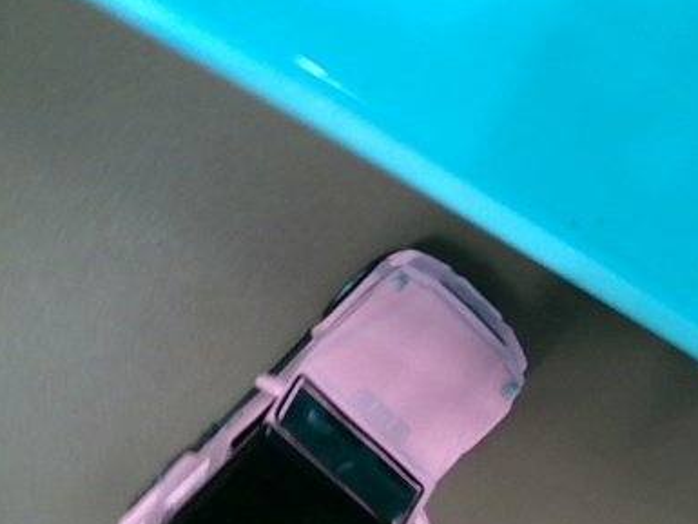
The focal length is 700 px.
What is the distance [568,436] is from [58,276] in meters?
0.155

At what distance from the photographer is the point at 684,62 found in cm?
18.6

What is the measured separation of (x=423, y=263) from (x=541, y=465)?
0.074 metres

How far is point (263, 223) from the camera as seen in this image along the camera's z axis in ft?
0.662

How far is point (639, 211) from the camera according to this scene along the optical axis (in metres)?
0.190

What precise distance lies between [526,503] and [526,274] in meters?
0.070

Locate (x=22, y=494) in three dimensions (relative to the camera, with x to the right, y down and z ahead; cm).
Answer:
(-9.9, 7.1, 21.6)

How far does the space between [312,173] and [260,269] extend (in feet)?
0.102

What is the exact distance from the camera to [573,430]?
201 mm

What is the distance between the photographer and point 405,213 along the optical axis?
0.650 feet

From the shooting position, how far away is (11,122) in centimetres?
20.4

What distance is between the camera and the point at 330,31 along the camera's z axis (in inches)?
7.54

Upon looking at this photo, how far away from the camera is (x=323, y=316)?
20.0 centimetres

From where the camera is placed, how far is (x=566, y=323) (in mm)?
198

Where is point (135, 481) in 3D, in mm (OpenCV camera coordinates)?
(-64, 66, 213)

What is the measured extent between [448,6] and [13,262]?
14.1 cm

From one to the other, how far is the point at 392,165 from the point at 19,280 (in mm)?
128

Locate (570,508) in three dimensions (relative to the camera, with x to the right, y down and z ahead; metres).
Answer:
(0.067, 0.075, 0.204)
